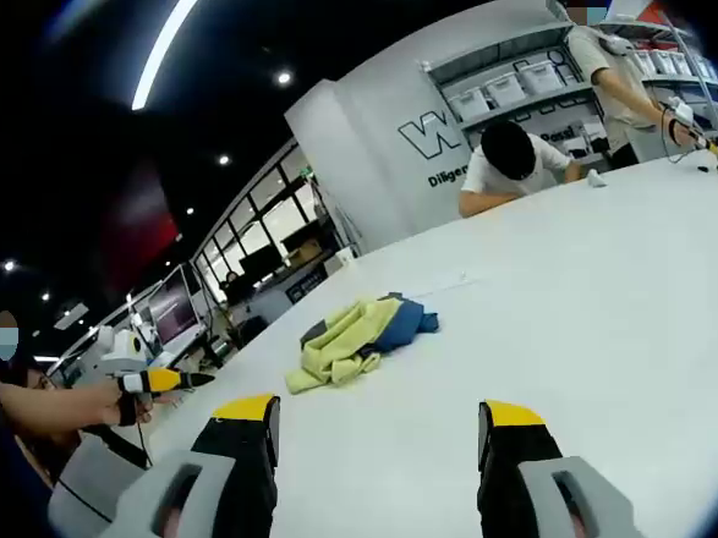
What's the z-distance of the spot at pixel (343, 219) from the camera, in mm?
About 2883 millimeters from the camera.
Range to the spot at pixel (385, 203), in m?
It's 2.768 meters away.
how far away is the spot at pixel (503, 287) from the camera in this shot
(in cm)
It's roughly 35.6 centimeters from the lens.
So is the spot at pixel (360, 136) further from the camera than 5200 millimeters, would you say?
nope
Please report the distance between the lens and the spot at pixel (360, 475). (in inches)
It's about 6.9 inches away.
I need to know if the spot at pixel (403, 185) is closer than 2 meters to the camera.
nope
